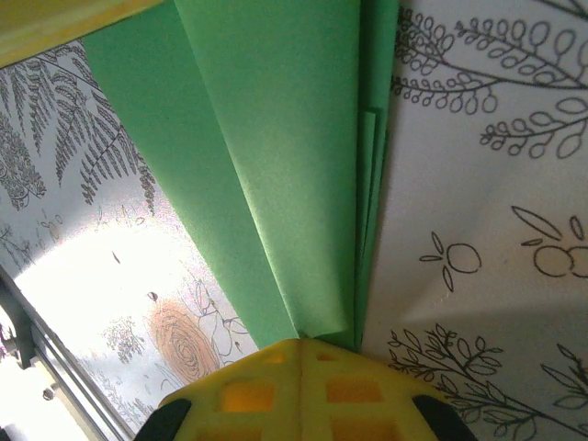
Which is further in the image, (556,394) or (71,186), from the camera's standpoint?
(71,186)

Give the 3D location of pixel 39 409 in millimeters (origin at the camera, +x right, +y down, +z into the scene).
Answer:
(-228, 168, 315)

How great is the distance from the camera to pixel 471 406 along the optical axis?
70 mm

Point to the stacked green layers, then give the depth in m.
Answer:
(276, 138), 0.071 m

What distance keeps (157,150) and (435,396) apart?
9.0 centimetres

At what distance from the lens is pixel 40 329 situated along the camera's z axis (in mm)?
259

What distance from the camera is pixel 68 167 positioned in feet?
0.468

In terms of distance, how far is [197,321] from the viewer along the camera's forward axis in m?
0.122

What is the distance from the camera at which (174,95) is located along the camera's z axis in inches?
3.44

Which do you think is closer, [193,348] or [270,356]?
[270,356]

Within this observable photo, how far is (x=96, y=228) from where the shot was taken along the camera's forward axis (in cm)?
14.5

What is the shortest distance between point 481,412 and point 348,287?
0.115 ft

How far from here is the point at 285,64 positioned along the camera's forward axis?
0.063 metres

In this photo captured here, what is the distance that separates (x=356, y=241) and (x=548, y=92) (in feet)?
0.132

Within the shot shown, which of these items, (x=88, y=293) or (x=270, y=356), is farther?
(x=88, y=293)

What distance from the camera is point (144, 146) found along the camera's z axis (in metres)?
0.102

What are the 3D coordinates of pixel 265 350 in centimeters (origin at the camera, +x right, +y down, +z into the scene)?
(-0.7, 3.0, 8.2)

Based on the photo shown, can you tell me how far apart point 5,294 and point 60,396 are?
3.58 inches
